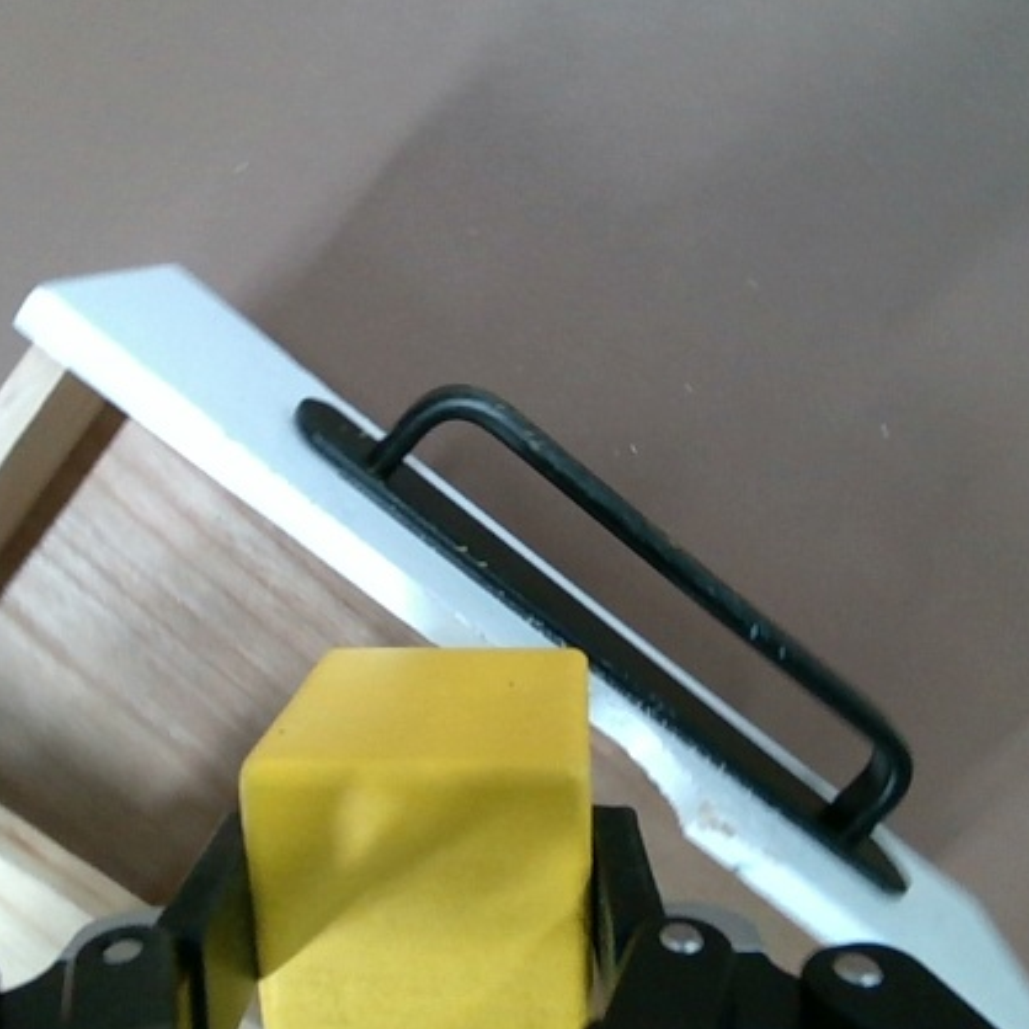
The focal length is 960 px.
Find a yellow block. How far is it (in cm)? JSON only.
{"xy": [417, 784], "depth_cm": 13.5}
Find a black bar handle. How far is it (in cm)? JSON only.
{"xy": [870, 796], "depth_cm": 24.8}
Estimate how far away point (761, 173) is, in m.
0.346
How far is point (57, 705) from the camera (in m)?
0.285
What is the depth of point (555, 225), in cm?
35.6
